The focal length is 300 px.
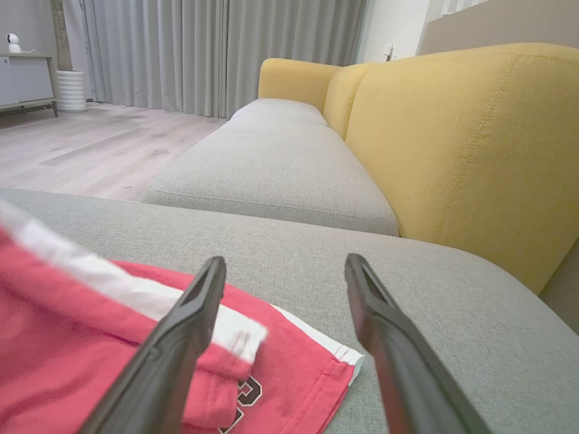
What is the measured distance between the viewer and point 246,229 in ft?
1.30

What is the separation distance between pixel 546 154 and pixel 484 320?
37.1 centimetres

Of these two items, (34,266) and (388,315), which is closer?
(388,315)

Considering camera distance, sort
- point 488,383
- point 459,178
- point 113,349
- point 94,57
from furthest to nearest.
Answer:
point 94,57 > point 459,178 > point 488,383 > point 113,349

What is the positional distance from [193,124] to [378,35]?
1841 millimetres

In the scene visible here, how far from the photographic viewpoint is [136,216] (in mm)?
383

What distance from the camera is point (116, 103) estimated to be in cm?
360.8

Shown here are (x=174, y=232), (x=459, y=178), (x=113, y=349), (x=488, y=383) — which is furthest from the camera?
(x=459, y=178)

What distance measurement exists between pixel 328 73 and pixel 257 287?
2.67 metres

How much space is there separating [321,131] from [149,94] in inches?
122.06

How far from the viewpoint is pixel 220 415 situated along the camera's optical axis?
157 millimetres

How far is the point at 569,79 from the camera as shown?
1.522 ft

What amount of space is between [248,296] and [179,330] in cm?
17.6

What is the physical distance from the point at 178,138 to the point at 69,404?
98.93 inches

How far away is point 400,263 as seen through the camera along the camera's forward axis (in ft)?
1.22

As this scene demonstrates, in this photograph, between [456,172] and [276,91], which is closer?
[456,172]

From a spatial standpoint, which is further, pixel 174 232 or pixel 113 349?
pixel 174 232

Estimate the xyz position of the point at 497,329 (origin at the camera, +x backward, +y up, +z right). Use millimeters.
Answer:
(-284, -110, 204)

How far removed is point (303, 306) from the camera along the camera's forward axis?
26.4 centimetres

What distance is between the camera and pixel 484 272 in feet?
1.34

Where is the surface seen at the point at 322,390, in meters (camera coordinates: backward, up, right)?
(-0.189, -0.116, 0.022)

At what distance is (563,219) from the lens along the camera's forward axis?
54.7 centimetres

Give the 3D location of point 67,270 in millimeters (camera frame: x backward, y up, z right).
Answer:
(-195, -37, -153)
